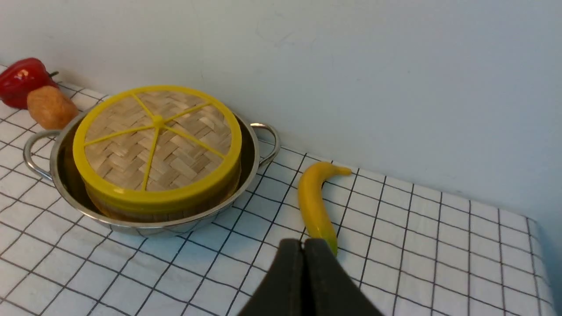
I'm about to grab the lid. How wide is it in cm? No need to be exact. -> 22 cm
At what distance from the camera does the lid appear in cm? No need to be exact. -> 53 cm
